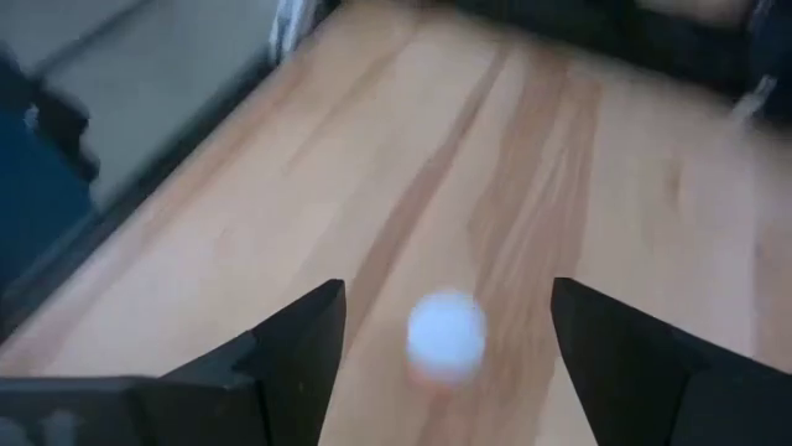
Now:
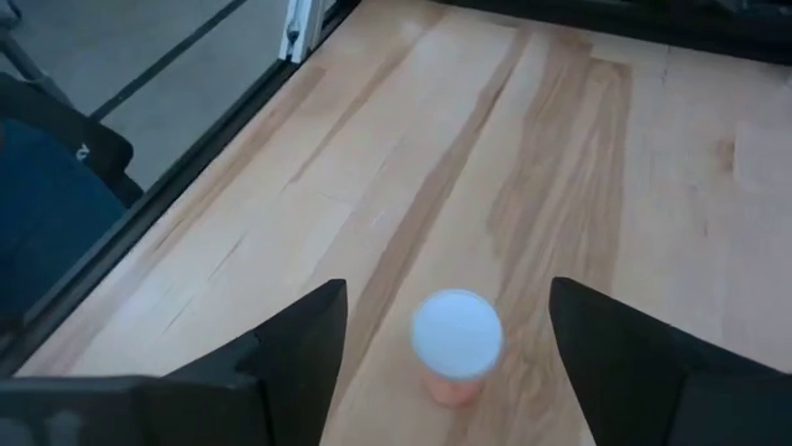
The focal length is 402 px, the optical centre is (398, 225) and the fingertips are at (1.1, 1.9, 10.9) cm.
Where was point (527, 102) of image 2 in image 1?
[506, 117]
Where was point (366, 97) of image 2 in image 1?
[353, 97]
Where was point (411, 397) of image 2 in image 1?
[397, 388]
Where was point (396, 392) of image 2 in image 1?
[385, 383]
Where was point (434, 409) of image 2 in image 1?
[421, 401]
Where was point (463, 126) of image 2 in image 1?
[446, 134]
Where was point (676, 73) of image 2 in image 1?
[636, 103]
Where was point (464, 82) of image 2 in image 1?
[448, 91]
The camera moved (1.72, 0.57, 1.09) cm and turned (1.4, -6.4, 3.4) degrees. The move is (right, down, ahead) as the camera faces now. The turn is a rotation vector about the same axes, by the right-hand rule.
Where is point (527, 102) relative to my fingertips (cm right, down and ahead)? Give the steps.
In image 1: (506, 117)
Lens distortion: small
With the camera's turn undone = (506, 117) rotated by (-1.4, 6.4, -3.4) degrees = (548, 116)
Parallax in x = 548 − 527 = 21 px
Pixels from centre = 548 − 398 = 150 px
Depth = (focal length × move right − pixels from centre × move ahead) ÷ parallax = (402 × 1.72 − 150 × 1.09) ÷ 21 = (691.44 − 163.5) ÷ 21 = 527.94 ÷ 21 = 25.1 cm
Right of the camera = (x − centre x) × depth ÷ focal length = (527 − 398) × 25.1 ÷ 402 = 8.1 cm
Down from the camera = (y − centre y) × depth ÷ focal length = (102 − 225) × 25.1 ÷ 402 = -7.7 cm
Offset = (right, down, depth) − fingertips = (8.1, -7.7, 25.1) − (1.1, 1.9, 10.9) = (7.0, -9.6, 14.2) cm
If I closed now, would that point be between the fingertips? no
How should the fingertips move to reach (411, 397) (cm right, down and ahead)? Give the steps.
In image 1: (397, 388)
Lens distortion: small
With the camera's turn undone = (397, 388) rotated by (-1.4, 6.4, -3.4) degrees = (452, 399)
Parallax in x = 452 − 411 = 41 px
Pixels from centre = 452 − 398 = 54 px
Depth = (focal length × move right − pixels from centre × move ahead) ÷ parallax = (402 × 1.72 − 54 × 1.09) ÷ 41 = (691.44 − 58.86) ÷ 41 = 632.58 ÷ 41 = 15.4 cm
Right of the camera = (x − centre x) × depth ÷ focal length = (411 − 398) × 15.4 ÷ 402 = 0.5 cm
Down from the camera = (y − centre y) × depth ÷ focal length = (397 − 225) × 15.4 ÷ 402 = 6.6 cm
Offset = (right, down, depth) − fingertips = (0.5, 6.6, 15.4) − (1.1, 1.9, 10.9) = (-0.6, 4.7, 4.5) cm
If I closed now, would that point be between the fingertips? no
